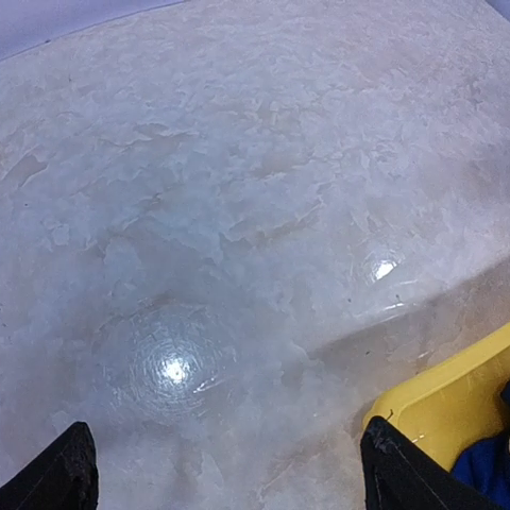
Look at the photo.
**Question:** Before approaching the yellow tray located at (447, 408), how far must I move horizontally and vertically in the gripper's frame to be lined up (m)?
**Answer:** The sideways and vertical offset from the gripper's axis to the yellow tray located at (447, 408) is 0.149 meters to the right and 0.095 meters down.

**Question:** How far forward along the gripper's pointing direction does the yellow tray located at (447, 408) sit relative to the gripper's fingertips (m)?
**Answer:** Projected onto the approach axis, the distance from the fingertips to the yellow tray located at (447, 408) comes to 0.077 meters.

